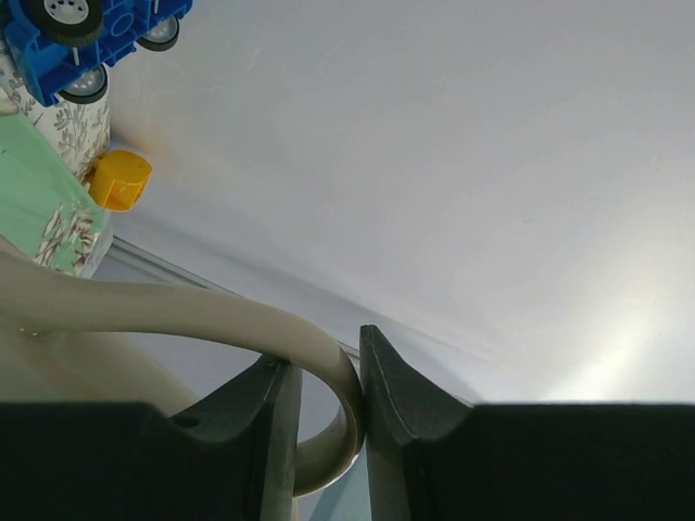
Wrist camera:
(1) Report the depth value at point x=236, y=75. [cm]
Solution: 29.8 cm
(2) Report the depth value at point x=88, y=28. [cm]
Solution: 17.9 cm
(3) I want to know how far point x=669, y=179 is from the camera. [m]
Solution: 0.259 m
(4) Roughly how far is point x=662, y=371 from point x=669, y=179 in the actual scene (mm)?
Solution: 326 mm
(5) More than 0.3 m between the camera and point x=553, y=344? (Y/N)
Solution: Y
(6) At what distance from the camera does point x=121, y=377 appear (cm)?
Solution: 14.6 cm
